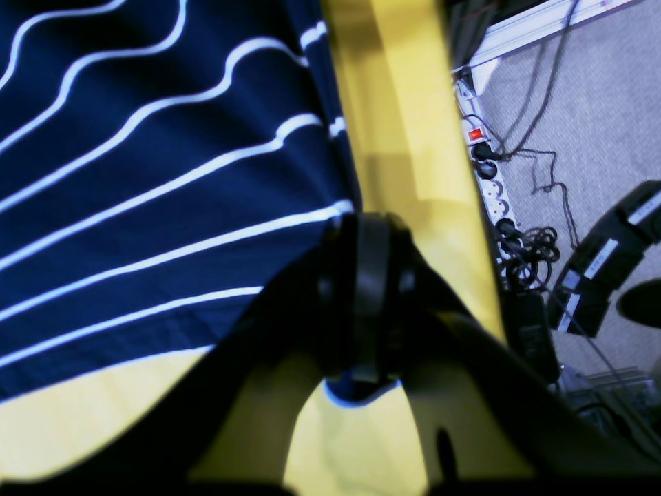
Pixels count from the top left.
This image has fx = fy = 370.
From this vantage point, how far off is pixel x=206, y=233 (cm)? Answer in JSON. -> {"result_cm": 19.4}
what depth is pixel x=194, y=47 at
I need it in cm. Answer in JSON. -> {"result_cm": 18.0}
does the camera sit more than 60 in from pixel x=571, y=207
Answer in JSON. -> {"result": false}
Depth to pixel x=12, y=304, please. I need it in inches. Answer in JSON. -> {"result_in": 9.5}
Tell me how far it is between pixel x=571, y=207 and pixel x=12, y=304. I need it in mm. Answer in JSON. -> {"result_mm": 977}
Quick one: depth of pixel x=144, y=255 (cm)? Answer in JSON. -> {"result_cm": 20.8}
